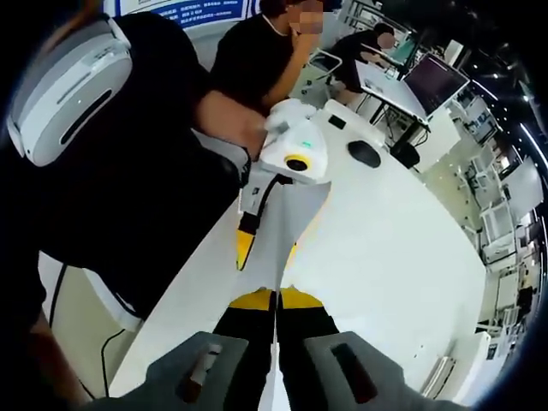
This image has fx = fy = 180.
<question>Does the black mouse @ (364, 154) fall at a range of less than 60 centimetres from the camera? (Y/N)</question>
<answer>Y.</answer>
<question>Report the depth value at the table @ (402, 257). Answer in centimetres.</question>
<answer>The table @ (402, 257) sits about 33.9 centimetres away.</answer>
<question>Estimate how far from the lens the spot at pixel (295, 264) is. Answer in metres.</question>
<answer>The depth is 0.301 metres.</answer>
